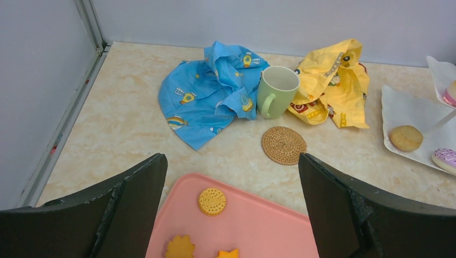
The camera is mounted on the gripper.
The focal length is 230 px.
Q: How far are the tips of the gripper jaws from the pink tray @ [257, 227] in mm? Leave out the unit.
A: 285
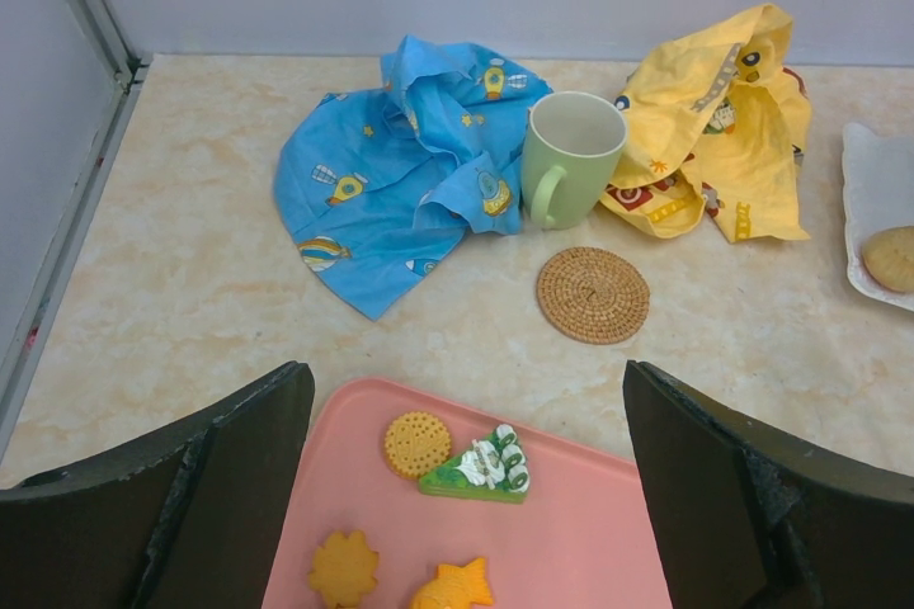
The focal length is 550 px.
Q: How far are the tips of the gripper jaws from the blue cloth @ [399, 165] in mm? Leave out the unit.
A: 408
